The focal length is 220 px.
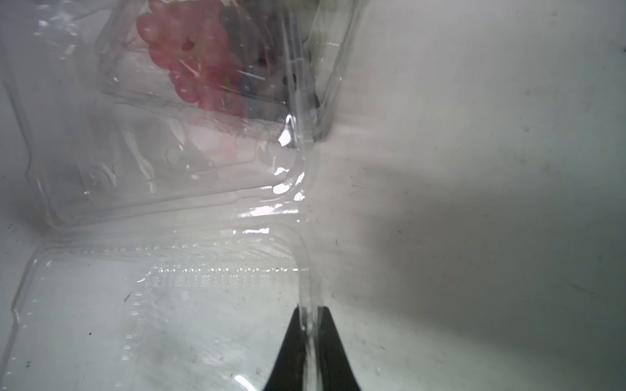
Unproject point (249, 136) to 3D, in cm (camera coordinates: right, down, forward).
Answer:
(-5.1, -4.5, 18.5)

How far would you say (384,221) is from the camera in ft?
0.525

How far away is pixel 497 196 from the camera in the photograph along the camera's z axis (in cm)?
15.2

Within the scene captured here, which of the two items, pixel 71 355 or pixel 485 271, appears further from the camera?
pixel 71 355

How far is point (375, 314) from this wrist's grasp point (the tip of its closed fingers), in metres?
0.073

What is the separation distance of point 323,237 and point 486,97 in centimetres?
16.0

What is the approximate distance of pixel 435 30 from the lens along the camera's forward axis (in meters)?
0.188

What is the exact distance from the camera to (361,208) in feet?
0.540

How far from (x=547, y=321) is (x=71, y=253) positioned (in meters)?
0.363

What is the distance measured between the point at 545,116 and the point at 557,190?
0.171ft

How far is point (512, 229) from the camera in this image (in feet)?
0.481

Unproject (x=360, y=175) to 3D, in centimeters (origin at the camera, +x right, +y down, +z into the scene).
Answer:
(3.8, -1.3, 17.0)

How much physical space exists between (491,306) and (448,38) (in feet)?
0.637

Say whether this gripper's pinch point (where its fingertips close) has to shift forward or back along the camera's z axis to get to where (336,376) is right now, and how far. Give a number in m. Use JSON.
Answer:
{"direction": "back", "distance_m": 0.035}

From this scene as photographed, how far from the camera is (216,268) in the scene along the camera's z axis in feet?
0.561

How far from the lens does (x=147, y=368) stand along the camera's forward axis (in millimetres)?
164

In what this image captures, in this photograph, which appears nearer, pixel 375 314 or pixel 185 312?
pixel 375 314

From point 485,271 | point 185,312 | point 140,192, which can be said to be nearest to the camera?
point 485,271

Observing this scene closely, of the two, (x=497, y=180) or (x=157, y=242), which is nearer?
(x=497, y=180)

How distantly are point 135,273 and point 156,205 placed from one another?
55 millimetres

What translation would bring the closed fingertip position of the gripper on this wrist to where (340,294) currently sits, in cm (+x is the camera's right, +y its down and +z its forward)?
(2.0, 1.5, 5.9)

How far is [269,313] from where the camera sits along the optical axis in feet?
0.522

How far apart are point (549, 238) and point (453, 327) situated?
0.083 m

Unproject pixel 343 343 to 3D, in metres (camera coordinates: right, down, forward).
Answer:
(0.022, 0.094, 0.148)

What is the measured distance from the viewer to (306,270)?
0.529ft

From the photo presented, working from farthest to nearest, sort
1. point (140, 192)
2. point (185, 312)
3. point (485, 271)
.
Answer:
point (140, 192), point (185, 312), point (485, 271)

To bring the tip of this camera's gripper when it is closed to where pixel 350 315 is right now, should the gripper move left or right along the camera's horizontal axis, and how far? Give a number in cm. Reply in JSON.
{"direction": "right", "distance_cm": 2.7}
